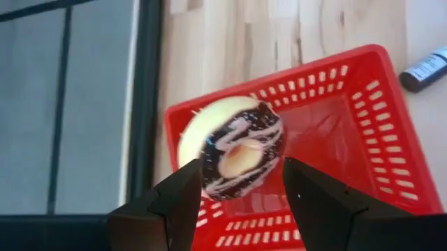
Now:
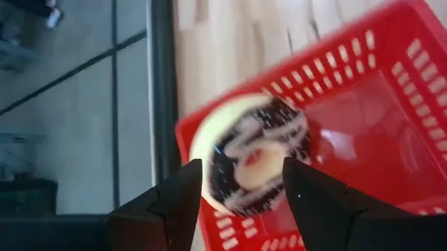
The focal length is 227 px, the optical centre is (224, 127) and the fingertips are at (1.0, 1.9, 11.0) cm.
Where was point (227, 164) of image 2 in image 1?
[215, 154]
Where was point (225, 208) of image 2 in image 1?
[204, 193]
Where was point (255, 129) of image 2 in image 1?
[244, 129]
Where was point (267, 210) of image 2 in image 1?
[237, 197]
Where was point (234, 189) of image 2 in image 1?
[216, 178]
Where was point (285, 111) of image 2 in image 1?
[269, 117]
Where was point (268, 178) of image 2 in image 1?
[243, 169]
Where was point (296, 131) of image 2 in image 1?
[274, 134]
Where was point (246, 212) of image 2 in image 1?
[220, 197]
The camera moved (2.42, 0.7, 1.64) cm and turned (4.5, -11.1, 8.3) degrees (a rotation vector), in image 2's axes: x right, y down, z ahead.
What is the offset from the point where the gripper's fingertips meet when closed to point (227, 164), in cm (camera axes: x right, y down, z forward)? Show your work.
In image 1: (215, 154)
Lens distortion: small
With the camera's turn undone = (215, 154) rotated by (-4.5, 11.1, -8.3) degrees = (265, 171)
Disparity in x = 265 - 227 = 38 px
Pixels from centre = 265 - 224 = 41 px
Depth = (focal length * move right - pixels from centre * move ahead) / disparity = (227 * 2.42 - 41 * 1.64) / 38 = (549.34 - 67.24) / 38 = 482.1 / 38 = 12.7 cm
Right of the camera = (x - centre x) * depth / focal length = (227 - 224) * 12.7 / 227 = 0.2 cm
Down from the camera = (y - centre y) * depth / focal length = (164 - 127) * 12.7 / 227 = 2.1 cm
From the fingertips = (right, down, depth) - fingertips = (0.2, 2.1, 12.7) - (1.0, 1.9, 11.0) = (-0.8, 0.2, 1.7) cm
Between the fingers? no
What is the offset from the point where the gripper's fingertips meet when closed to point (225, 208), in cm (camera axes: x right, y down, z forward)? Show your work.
In image 1: (204, 193)
Lens distortion: small
With the camera's turn undone = (204, 193) rotated by (-4.5, 11.1, -8.3) degrees = (259, 212)
Disparity in x = 259 - 225 = 34 px
Pixels from centre = 259 - 224 = 35 px
Depth = (focal length * move right - pixels from centre * move ahead) / disparity = (227 * 2.42 - 35 * 1.64) / 34 = (549.34 - 57.4) / 34 = 491.94 / 34 = 14.5 cm
Right of the camera = (x - centre x) * depth / focal length = (225 - 224) * 14.5 / 227 = 0.1 cm
Down from the camera = (y - centre y) * depth / focal length = (208 - 127) * 14.5 / 227 = 5.2 cm
From the fingertips = (right, down, depth) - fingertips = (0.1, 5.2, 14.5) - (1.0, 1.9, 11.0) = (-0.9, 3.3, 3.5) cm
Between the fingers? no
